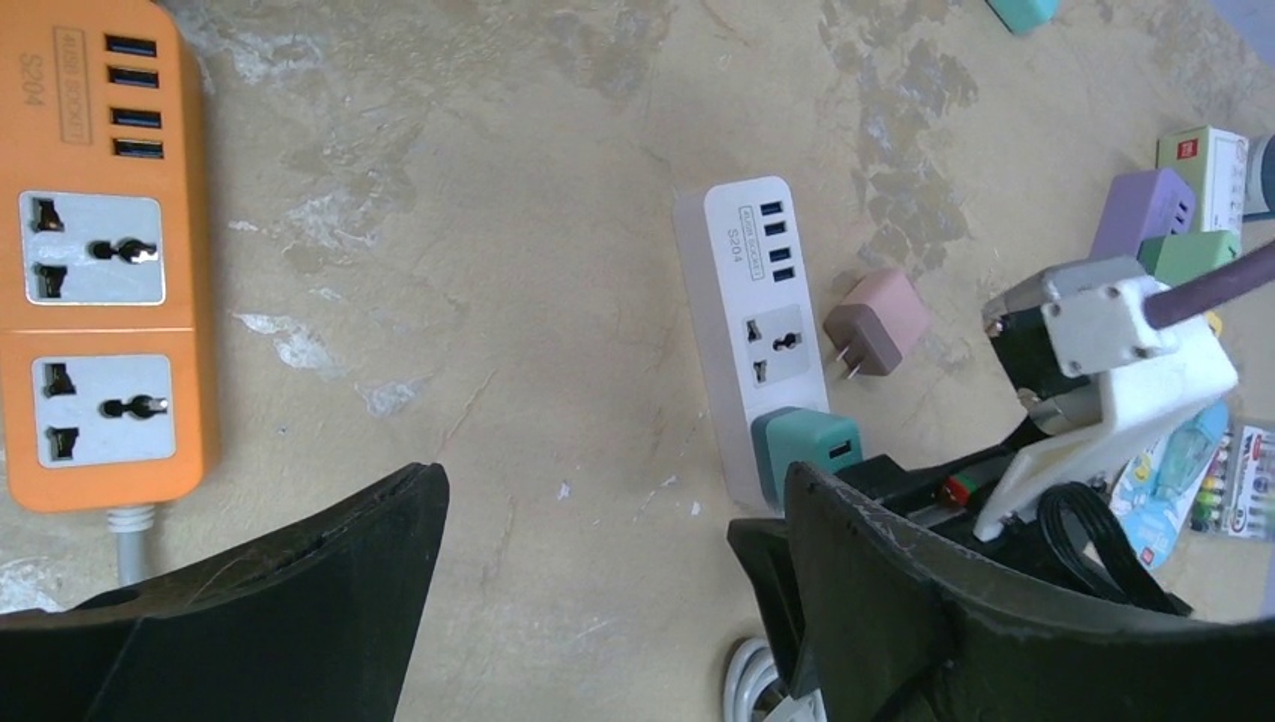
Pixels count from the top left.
* **the plug at x=878, y=322 grip opening:** 5.3 centimeters.
* **farther one between the plug at x=878, y=322 and the orange power strip:** The plug.
* **estimated 3D distance, the plug at x=878, y=322 to the orange power strip at x=109, y=364:** 32.1 centimeters.
